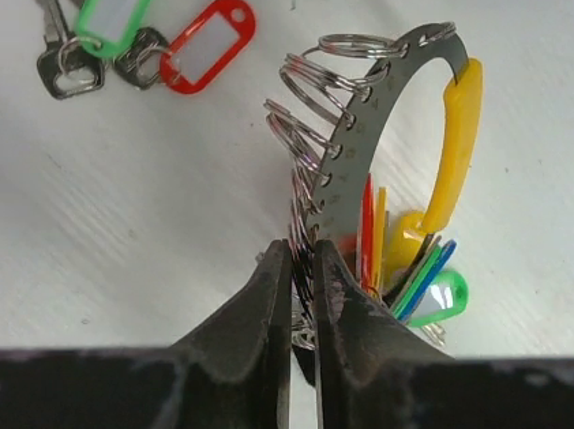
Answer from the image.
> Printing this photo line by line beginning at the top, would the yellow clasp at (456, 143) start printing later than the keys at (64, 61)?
yes
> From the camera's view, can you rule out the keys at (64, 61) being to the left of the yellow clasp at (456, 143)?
no
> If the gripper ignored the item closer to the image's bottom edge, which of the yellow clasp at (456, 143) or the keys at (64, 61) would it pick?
the keys
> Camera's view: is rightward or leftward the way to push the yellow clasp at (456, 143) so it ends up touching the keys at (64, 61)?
leftward
